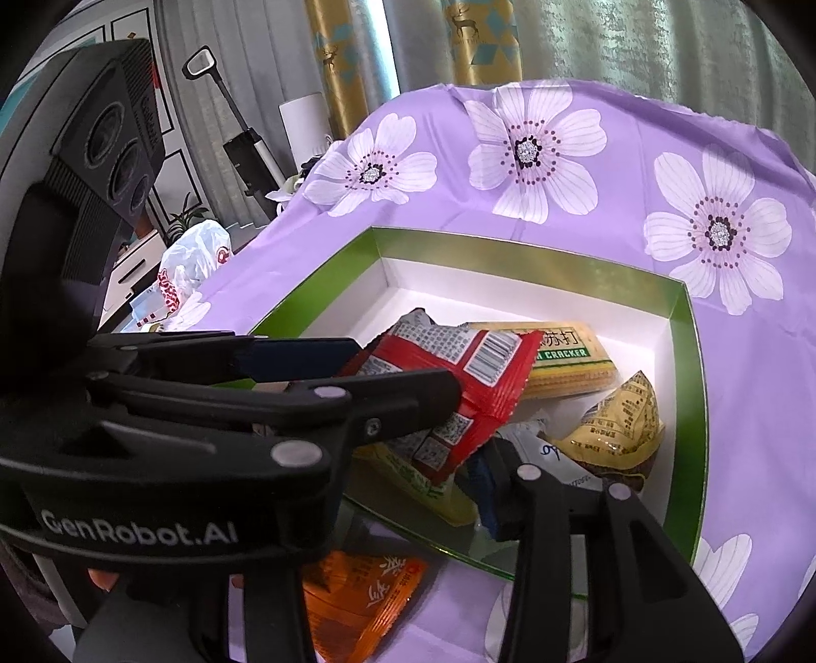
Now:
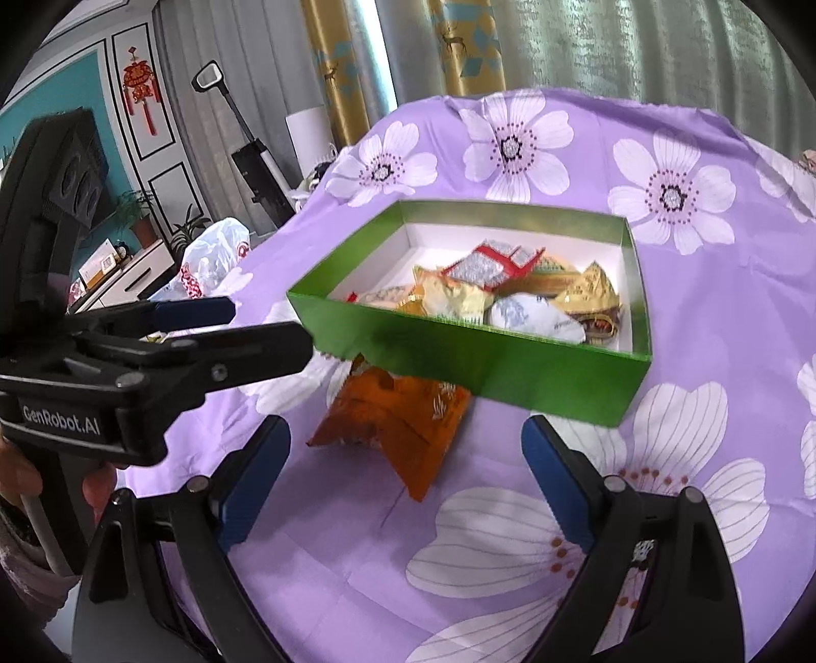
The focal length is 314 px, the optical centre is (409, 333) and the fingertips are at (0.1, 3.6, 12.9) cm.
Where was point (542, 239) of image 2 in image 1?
[561, 298]
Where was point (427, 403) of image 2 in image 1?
[362, 592]
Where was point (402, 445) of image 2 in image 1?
[327, 637]
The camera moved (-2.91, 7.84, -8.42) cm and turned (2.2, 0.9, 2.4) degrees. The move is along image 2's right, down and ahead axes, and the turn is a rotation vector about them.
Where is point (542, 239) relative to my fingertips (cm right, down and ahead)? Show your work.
Same point in image 1: (561, 298)
Lens distortion: too large to triangulate
Depth ≈ 30.7 cm
Right of the camera ≈ 14.3 cm
Down from the camera ≈ -10.2 cm
Offset = (right, down, depth) - fingertips = (14.3, -10.2, 30.7) - (0.1, 3.6, 12.9) = (14.2, -13.8, 17.8) cm
Would the fingertips close on that exact spot? no
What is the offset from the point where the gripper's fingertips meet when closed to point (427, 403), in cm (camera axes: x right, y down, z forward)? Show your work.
Same point in image 1: (362, 592)
Lens distortion: too large to triangulate
Depth ≈ 18.2 cm
Right of the camera = (x - centre x) × depth / focal length = (427 - 409) × 18.2 / 314 = 1.0 cm
Down from the camera = (y - centre y) × depth / focal length = (403 - 333) × 18.2 / 314 = 4.1 cm
Offset = (right, down, depth) - fingertips = (1.0, 4.1, 18.2) - (0.1, 3.6, 12.9) = (0.9, 0.5, 5.3) cm
Would the fingertips close on that exact spot? no
